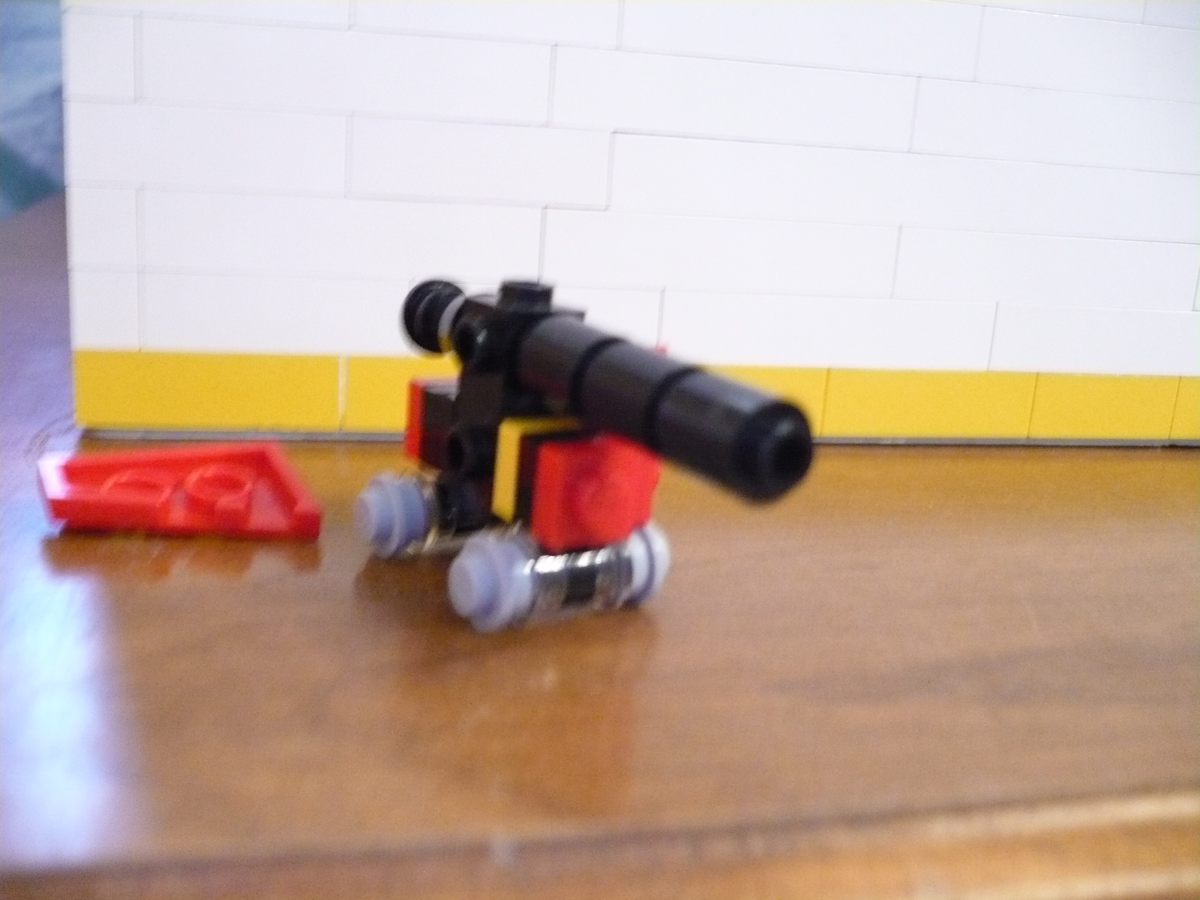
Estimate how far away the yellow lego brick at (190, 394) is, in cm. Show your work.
Edge pixels: (75, 389), (337, 389)
Real size ≈ 3.3 cm
Apparent size = 337 − 75 = 262 px
Focal length ≈ 1210 px
Depth = focal length × real size / apparent size = 1210 × 3.3 / 262 = 15.2 cm
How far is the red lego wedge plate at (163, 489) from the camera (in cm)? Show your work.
Edge pixels: (42, 489), (308, 489)
Real size ≈ 2.6 cm
Apparent size = 308 − 42 = 266 px
Depth = focal length × real size / apparent size = 1210 × 2.6 / 266 = 11.8 cm
